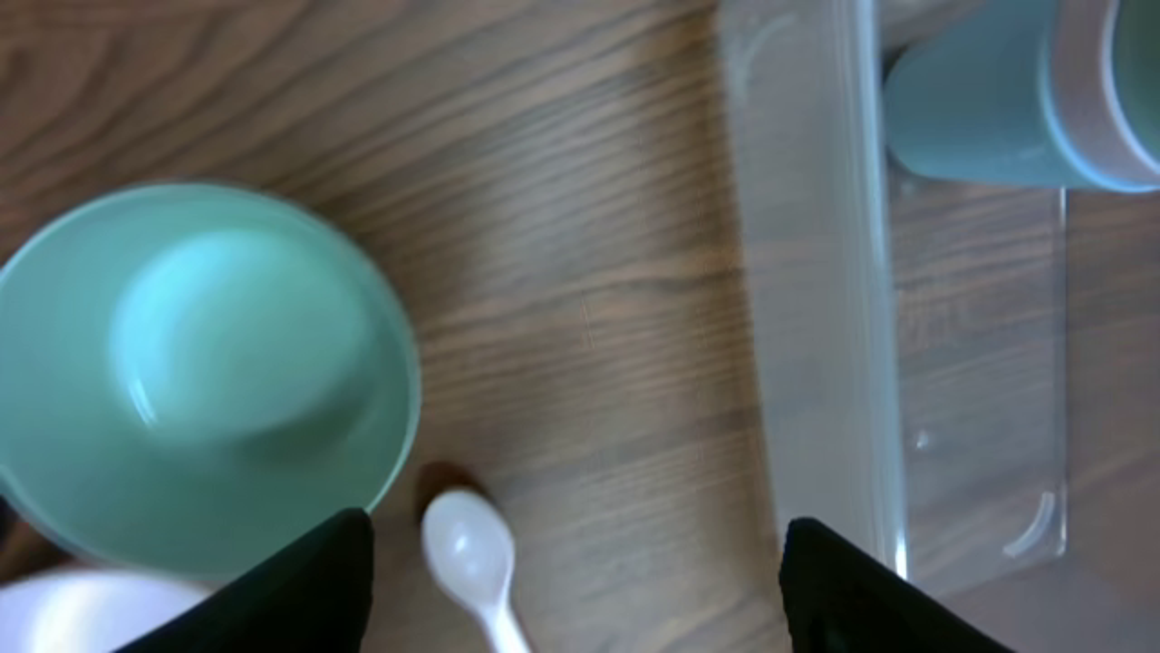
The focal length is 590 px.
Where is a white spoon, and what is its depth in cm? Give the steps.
Position in the image: (468, 545)
Edge pixels: (435, 579), (514, 567)
Apparent span = √((514 - 435)² + (579 - 567)²) = 80 px
Physical span ≈ 3.2 cm
Distance = focal length · physical span / apparent span = 590 · 3.2 / 80 = 23.6 cm
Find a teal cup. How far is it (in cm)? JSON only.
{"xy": [211, 354], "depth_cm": 21.3}
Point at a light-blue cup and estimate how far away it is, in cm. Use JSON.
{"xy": [1024, 93], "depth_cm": 17.0}
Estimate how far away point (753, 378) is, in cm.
25.9
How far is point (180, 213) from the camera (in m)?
0.181
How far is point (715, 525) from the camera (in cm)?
26.8
